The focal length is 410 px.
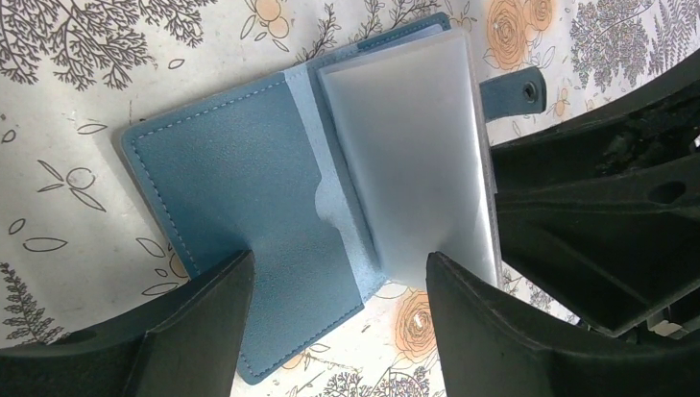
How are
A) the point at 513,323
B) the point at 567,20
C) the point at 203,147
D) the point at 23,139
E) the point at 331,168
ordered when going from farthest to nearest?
1. the point at 567,20
2. the point at 331,168
3. the point at 203,147
4. the point at 23,139
5. the point at 513,323

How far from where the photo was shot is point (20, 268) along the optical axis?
112mm

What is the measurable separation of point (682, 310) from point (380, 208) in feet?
0.382

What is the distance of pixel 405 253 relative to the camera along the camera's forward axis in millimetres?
170

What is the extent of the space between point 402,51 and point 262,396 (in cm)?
13.9

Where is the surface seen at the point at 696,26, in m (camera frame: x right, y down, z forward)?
(0.372, -0.184, 0.445)

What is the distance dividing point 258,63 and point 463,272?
0.101 meters

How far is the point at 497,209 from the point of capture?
0.535 feet

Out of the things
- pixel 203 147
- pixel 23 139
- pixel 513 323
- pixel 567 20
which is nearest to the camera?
pixel 513 323

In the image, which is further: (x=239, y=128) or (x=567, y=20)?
(x=567, y=20)

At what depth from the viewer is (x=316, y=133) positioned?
6.30 inches

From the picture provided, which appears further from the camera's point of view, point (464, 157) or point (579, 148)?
point (579, 148)

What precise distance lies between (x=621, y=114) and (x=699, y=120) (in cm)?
2.4

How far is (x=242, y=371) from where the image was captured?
0.154 meters

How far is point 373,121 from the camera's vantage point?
0.498 feet

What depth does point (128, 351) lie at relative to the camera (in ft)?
0.209

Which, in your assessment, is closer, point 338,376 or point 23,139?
point 23,139

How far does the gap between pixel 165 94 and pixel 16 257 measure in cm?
6.3

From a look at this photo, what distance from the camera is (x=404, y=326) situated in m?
0.209

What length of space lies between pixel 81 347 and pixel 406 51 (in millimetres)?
116

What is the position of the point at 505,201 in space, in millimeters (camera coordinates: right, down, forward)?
(61, 1, 161)

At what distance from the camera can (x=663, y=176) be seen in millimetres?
129

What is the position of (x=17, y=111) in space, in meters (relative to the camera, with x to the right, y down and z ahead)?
(-0.089, -0.023, 0.110)
